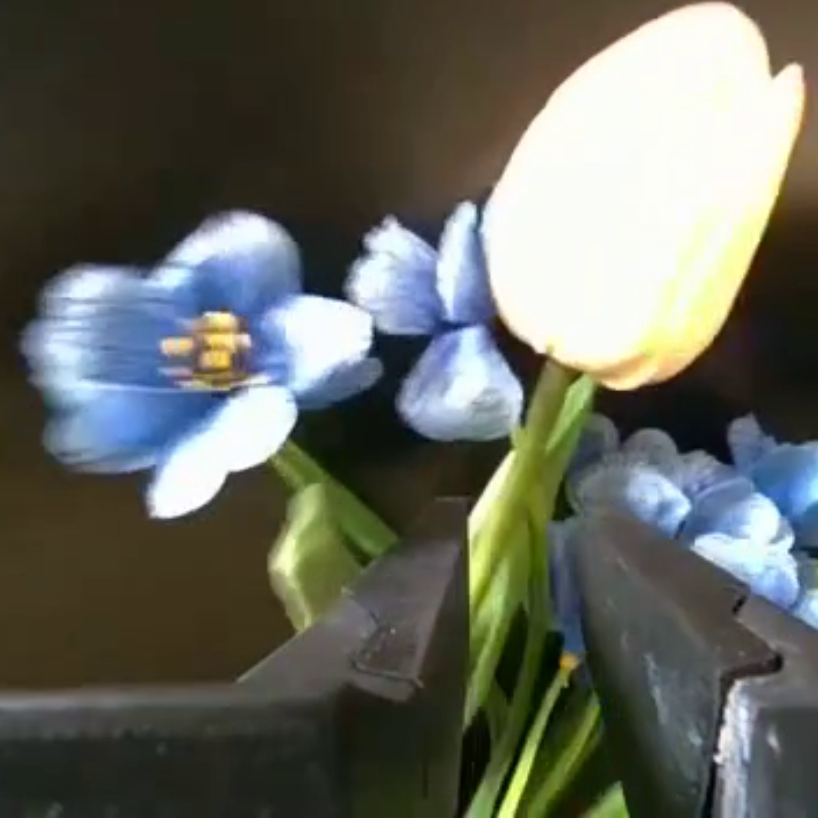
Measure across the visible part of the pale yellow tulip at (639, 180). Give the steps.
Actual span ≈ 3.3 cm
Opposite edges: (531, 126), (758, 240)
Apparent span = sqrt((758 - 531)^2 + (240 - 126)^2) = 254 px
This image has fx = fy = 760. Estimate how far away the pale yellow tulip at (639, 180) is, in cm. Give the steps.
Depth = focal length * actual span / apparent span = 760 * 3.3 / 254 = 9.9 cm
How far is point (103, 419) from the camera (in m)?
0.083
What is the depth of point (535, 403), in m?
0.110
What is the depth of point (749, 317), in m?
0.133
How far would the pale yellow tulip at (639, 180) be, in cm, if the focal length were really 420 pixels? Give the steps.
Depth = focal length * actual span / apparent span = 420 * 3.3 / 254 = 5.5 cm
